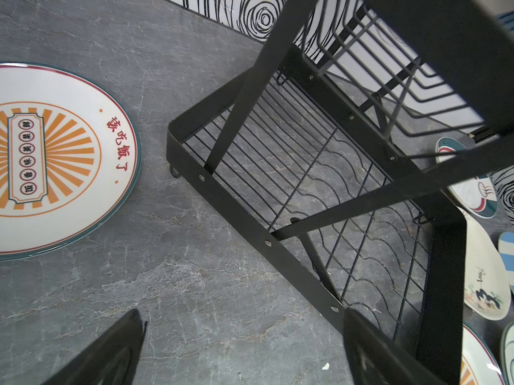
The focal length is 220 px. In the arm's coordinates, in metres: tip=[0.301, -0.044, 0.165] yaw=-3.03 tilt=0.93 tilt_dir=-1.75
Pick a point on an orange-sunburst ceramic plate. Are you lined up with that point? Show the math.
Orange-sunburst ceramic plate: at (31, 159)
Where the gripper would land, going straight down: (189, 306)
Error right in the image ≈ -0.173 m
Error up in the image ≈ 0.133 m
Image right, in the arm's axes = (cos(yaw), sin(yaw)) = (cos(-3.03), sin(-3.03)) = (-0.994, -0.111)
Image up, in the arm's axes = (-sin(yaw), cos(yaw)) = (0.111, -0.994)
Move = error right × image right + error up × image up = -0.173 × (-0.994, -0.111) + 0.133 × (0.111, -0.994) = (0.187, -0.113) m
Goal = tip + move = (0.301, -0.044) + (0.187, -0.113) = (0.488, -0.157) m
Distance to move = √(0.187² + (-0.113)²) = 0.218 m
Lined up (within 0.02 m)? 0.218 ≥ 0.02, so no
